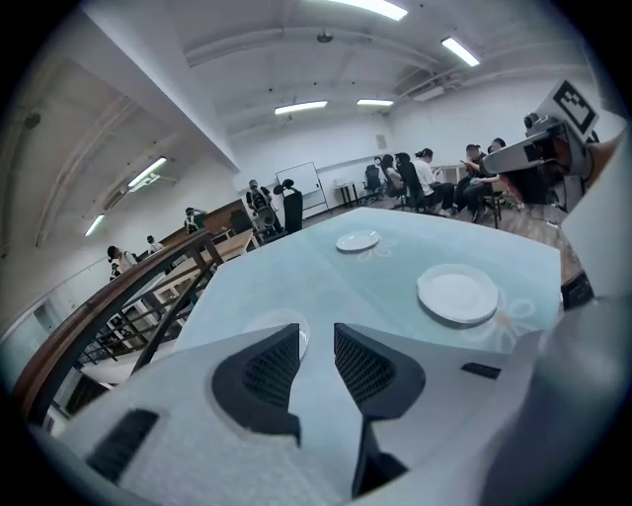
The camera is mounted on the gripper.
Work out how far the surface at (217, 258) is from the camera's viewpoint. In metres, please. 1.000 m
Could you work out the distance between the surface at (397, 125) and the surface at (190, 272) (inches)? 281.4 in
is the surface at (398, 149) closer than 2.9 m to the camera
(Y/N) N
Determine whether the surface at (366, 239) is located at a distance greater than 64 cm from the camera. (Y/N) N
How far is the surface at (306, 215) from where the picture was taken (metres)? 4.744 m
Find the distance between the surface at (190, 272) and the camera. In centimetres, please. 100.0 cm
